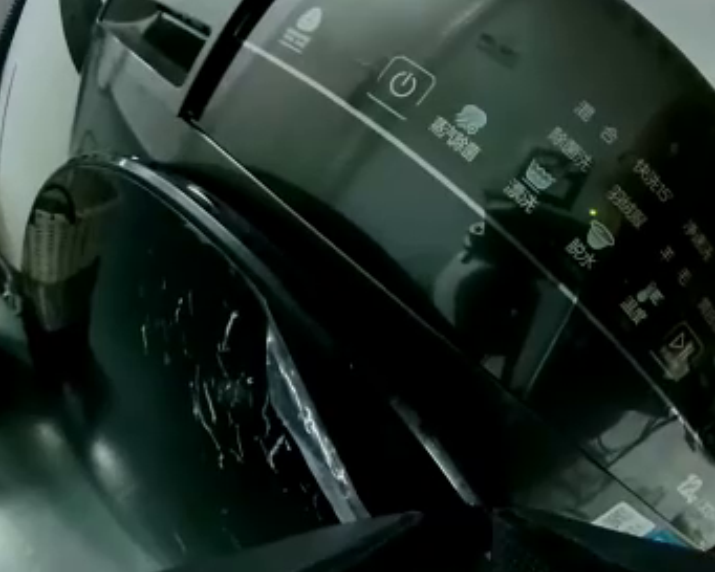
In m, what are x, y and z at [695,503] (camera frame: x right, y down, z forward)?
(0.166, 0.106, 0.075)

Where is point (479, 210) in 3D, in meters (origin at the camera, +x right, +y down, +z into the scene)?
(0.038, -0.026, 0.099)

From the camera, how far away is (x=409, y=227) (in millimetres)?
111

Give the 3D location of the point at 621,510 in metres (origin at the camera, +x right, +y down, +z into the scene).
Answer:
(0.123, 0.106, 0.091)

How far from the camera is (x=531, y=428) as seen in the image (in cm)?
10.5

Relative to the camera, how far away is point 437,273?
4.33 inches

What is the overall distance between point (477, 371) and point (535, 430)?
3.7 centimetres

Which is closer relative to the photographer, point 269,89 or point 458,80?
point 458,80

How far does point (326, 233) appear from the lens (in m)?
0.126

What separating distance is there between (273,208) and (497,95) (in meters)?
0.092

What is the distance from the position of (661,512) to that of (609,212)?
6.08 inches

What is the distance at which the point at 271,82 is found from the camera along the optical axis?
124 millimetres

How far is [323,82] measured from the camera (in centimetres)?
11.5

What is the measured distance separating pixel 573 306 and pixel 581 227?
2.7cm

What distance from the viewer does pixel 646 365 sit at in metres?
0.081

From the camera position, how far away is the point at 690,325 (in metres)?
0.072

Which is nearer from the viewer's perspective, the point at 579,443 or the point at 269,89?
the point at 579,443

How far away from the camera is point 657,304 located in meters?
0.077

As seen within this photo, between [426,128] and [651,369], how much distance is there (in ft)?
0.389

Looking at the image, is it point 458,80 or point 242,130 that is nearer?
point 458,80
